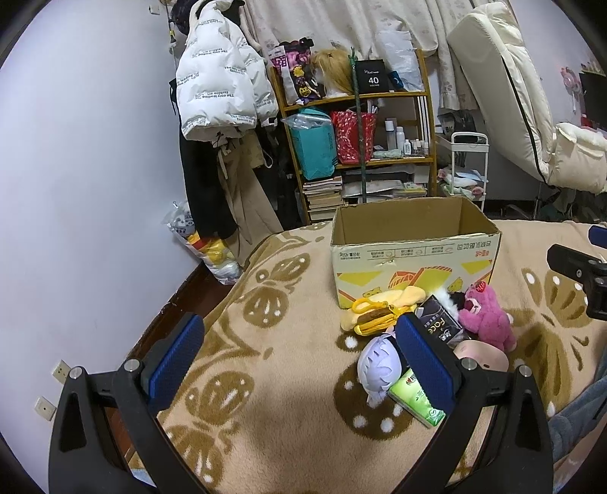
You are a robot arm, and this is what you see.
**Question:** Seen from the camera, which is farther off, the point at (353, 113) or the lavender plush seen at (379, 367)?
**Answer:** The point at (353, 113).

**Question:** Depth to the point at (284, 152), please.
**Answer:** About 1153mm from the camera.

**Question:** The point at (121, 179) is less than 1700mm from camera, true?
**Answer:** Yes.

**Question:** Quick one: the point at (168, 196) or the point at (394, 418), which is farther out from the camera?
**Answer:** The point at (168, 196), by depth.

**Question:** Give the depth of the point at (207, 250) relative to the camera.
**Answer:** 1085mm, roughly.

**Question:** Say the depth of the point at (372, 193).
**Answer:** Maybe 1113mm.

